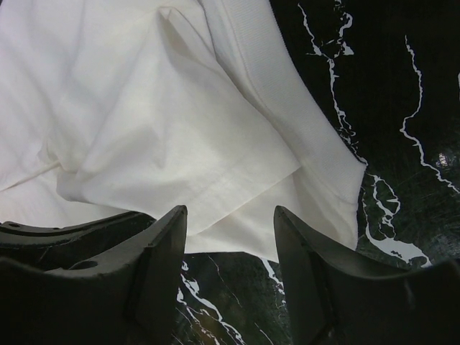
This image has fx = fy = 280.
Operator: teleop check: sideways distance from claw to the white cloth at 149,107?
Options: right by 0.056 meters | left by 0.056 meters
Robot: left by 0.056 meters
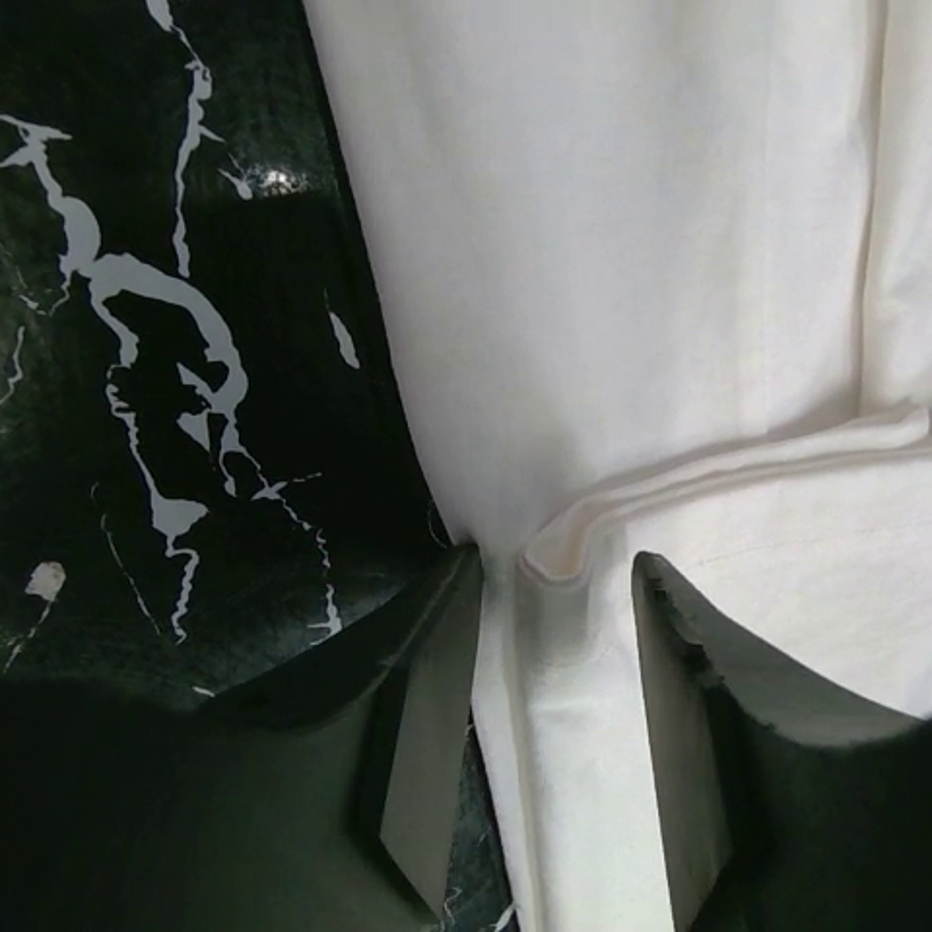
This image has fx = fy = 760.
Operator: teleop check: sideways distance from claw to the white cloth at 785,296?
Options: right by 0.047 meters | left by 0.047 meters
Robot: right by 0.047 meters
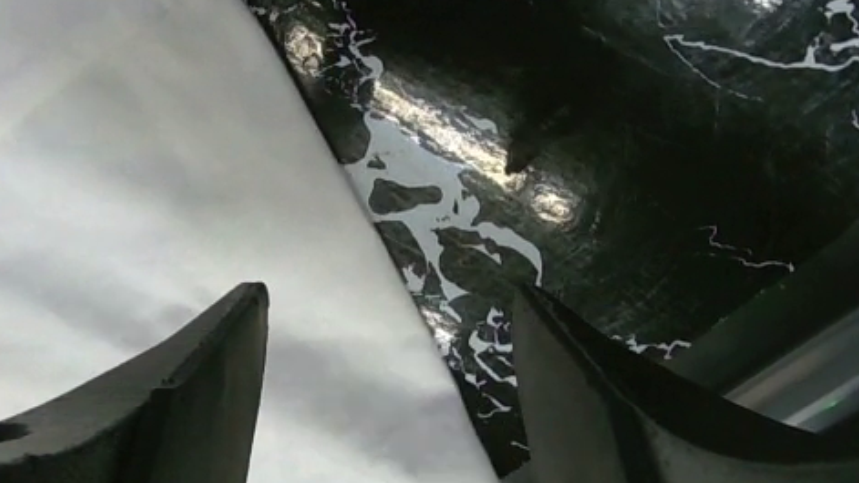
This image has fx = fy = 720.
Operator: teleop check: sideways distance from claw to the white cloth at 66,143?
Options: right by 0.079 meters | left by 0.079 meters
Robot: left by 0.079 meters
